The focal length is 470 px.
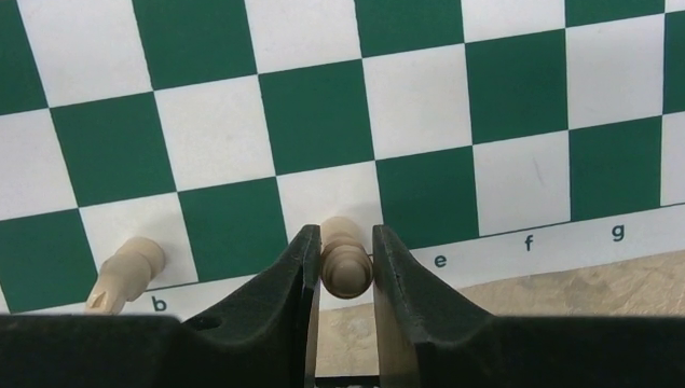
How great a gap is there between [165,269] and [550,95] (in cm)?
15.9

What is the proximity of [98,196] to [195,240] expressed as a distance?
0.125ft

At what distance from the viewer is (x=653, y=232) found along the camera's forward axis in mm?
185

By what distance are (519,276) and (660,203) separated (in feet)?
0.207

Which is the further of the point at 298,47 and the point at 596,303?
the point at 596,303

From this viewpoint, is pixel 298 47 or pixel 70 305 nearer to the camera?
pixel 298 47

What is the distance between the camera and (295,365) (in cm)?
9.9

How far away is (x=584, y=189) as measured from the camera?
17.9 cm

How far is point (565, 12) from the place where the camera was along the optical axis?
0.532 feet

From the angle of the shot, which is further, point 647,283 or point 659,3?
point 647,283

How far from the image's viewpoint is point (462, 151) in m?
0.174

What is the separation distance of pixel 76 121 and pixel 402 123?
11.6 centimetres

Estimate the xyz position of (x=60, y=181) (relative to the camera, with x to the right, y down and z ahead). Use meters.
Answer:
(-0.102, -0.005, 0.171)

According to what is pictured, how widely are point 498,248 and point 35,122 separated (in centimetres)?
17.7

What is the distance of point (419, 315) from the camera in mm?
79

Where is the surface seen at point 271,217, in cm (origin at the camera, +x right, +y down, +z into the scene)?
(-2.7, 0.9, 17.7)

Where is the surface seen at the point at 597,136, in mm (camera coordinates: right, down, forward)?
(97, -22, 174)

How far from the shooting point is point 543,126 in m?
0.172

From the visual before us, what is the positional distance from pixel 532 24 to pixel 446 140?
5.1cm

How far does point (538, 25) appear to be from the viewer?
163 mm

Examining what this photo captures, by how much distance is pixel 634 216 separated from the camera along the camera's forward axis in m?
0.183
